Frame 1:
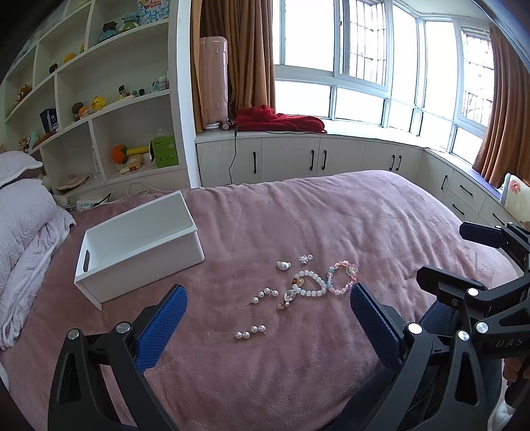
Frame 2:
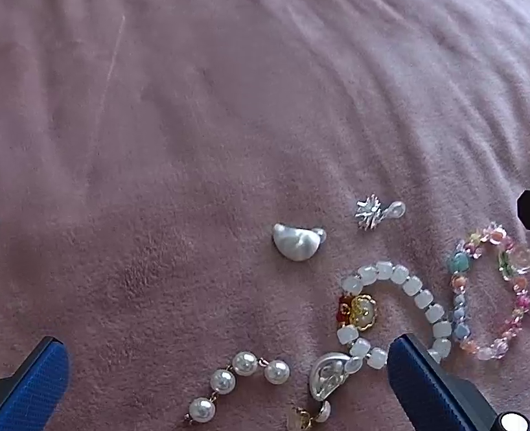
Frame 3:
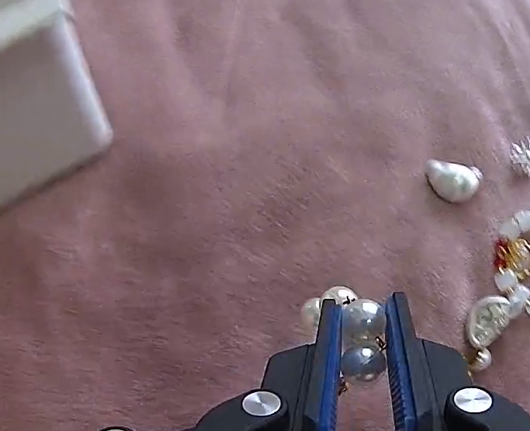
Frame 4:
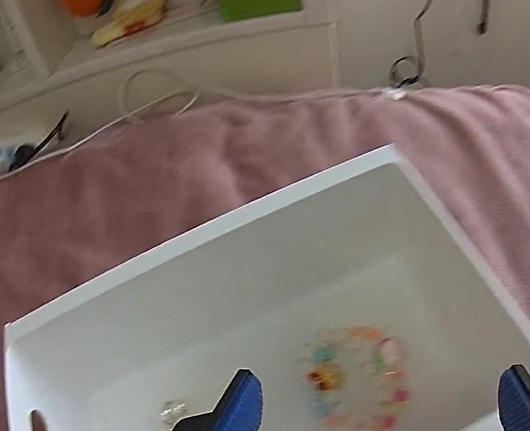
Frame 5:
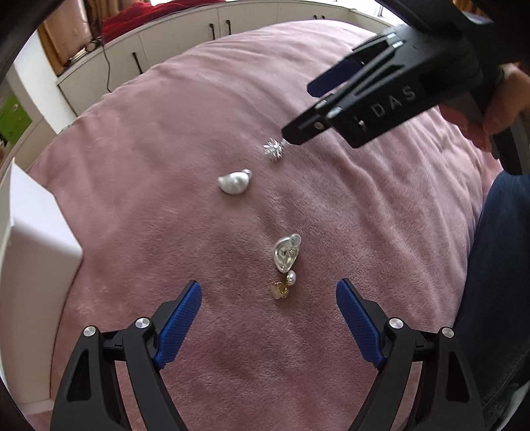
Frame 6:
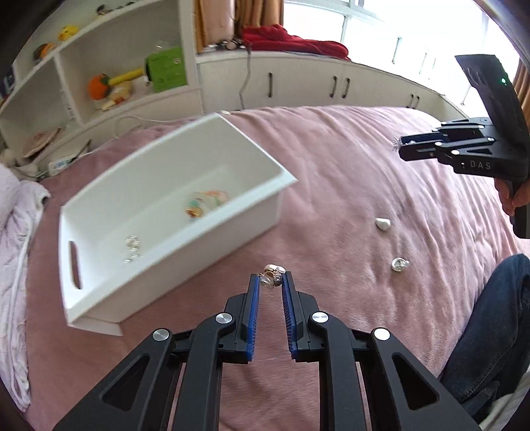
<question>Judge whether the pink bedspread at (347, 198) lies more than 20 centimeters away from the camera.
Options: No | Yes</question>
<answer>Yes</answer>
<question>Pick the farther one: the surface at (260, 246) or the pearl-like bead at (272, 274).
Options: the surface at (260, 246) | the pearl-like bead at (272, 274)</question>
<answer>the surface at (260, 246)</answer>
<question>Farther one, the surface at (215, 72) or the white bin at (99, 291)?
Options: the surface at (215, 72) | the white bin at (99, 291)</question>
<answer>the surface at (215, 72)</answer>
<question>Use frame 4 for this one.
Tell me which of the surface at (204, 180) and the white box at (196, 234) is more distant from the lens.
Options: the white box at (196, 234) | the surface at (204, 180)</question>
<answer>the surface at (204, 180)</answer>
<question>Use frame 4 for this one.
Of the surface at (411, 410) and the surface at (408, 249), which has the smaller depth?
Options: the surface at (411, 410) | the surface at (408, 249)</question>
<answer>the surface at (411, 410)</answer>
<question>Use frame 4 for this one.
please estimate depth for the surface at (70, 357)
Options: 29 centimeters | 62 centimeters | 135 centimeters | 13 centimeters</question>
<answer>29 centimeters</answer>
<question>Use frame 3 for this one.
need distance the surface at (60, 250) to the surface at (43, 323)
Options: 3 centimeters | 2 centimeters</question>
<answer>3 centimeters</answer>
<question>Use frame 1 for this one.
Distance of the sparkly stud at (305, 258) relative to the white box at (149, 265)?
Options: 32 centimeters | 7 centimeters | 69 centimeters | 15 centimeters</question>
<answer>32 centimeters</answer>
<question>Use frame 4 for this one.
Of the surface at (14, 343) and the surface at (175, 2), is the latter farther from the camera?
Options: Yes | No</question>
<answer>Yes</answer>
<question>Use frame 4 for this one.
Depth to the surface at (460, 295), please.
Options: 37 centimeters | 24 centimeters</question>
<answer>24 centimeters</answer>
